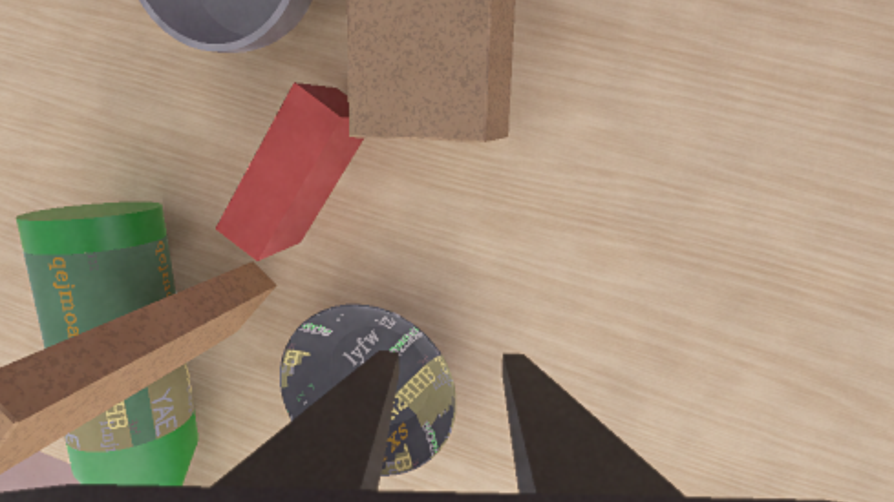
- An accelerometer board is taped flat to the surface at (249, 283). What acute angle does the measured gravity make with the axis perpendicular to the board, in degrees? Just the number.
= 90
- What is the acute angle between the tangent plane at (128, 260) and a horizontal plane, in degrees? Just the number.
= 66
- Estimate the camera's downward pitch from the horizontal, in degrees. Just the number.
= 71
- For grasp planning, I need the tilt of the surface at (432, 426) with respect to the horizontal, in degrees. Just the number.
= 47
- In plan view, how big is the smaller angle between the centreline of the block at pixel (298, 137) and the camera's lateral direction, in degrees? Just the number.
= 55
